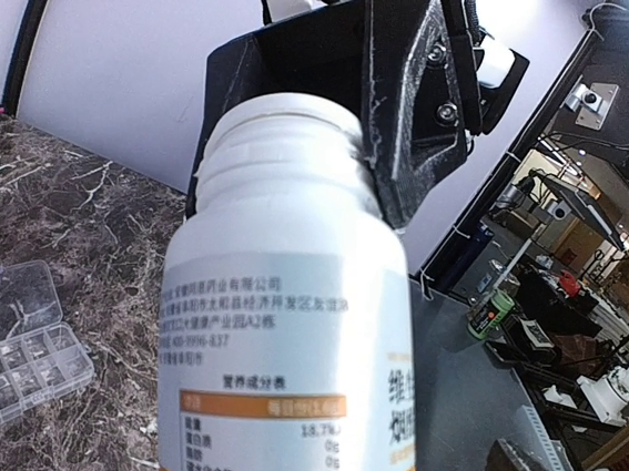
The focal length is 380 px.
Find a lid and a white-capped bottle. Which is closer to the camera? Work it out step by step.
Lid: at (30, 307), depth ~ 29.2 cm
White-capped bottle: at (286, 379), depth ~ 5.1 cm
Compare the depths: 5.1 < 29.2
Closer to the camera: white-capped bottle
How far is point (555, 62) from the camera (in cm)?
62.7
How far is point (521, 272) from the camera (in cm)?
361.7
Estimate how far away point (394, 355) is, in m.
0.061
